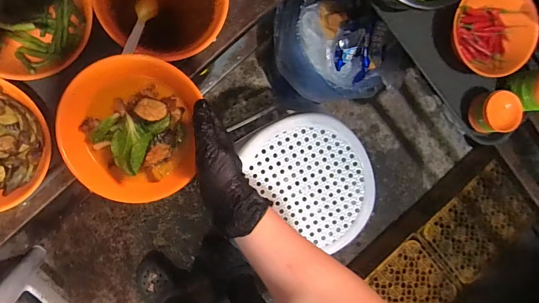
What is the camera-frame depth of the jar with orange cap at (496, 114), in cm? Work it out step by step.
Edges: (467, 112), (524, 112)
True size parallel to the image plane ≈ 9.7 cm
Size in pixels = 524 − 467 = 57 px
Focal length ≈ 340 px
Distance = focal length × true size ÷ size in pixels = 340 × 9.7 ÷ 57 = 57.9 cm
